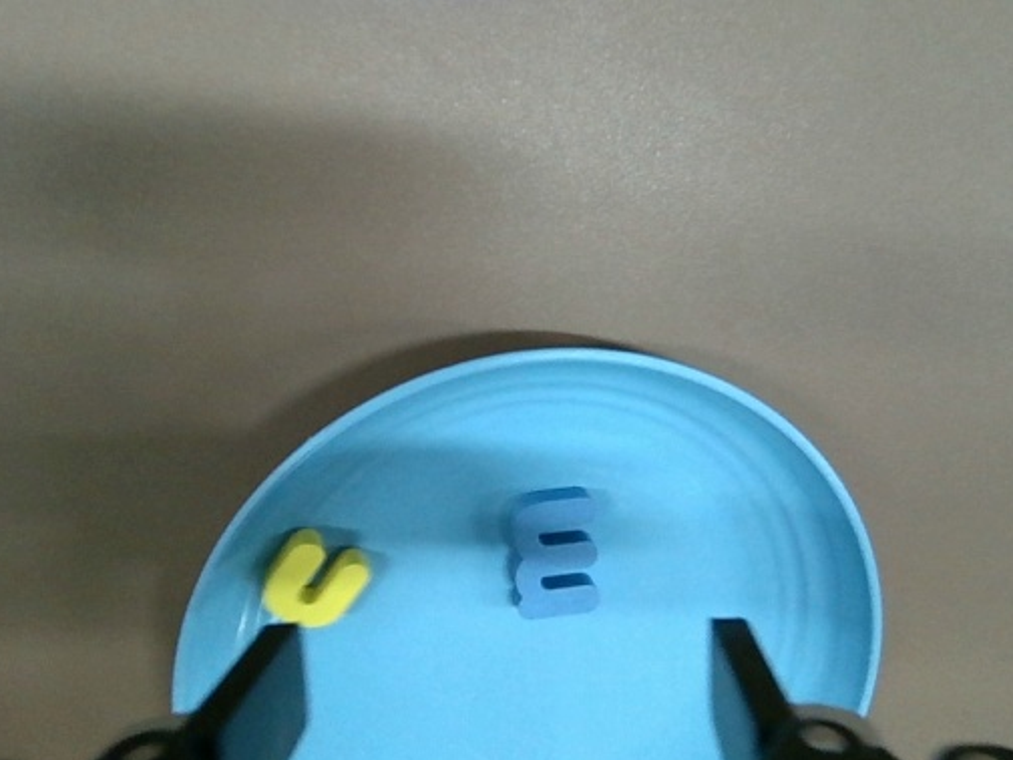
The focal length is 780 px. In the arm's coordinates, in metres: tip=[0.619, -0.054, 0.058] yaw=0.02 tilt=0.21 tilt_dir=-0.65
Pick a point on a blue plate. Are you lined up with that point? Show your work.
Blue plate: at (463, 714)
Going straight down, the gripper lands at: (484, 519)
Error right in the picture ≈ -0.009 m
Error up in the picture ≈ -0.064 m
Picture right, in the arm's axes = (cos(yaw), sin(yaw)) = (cos(0.02), sin(0.02)) = (1.000, 0.020)
Picture up, in the arm's axes = (-sin(yaw), cos(yaw)) = (-0.020, 1.000)
Move = error right · picture right + error up · picture up = -0.009 · (1.000, 0.020) + (-0.064) · (-0.020, 1.000) = (-0.008, -0.064) m
Goal = tip + move = (0.619, -0.054) + (-0.008, -0.064) = (0.611, -0.118) m
Length of the move = √((-0.008)² + (-0.064)²) = 0.064 m
Lined up (within 0.02 m)? 0.064 ≥ 0.02, so no
